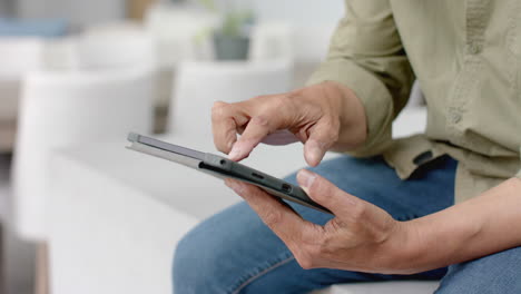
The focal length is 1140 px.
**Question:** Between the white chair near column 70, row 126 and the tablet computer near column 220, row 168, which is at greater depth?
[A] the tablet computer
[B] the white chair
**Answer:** [B] the white chair

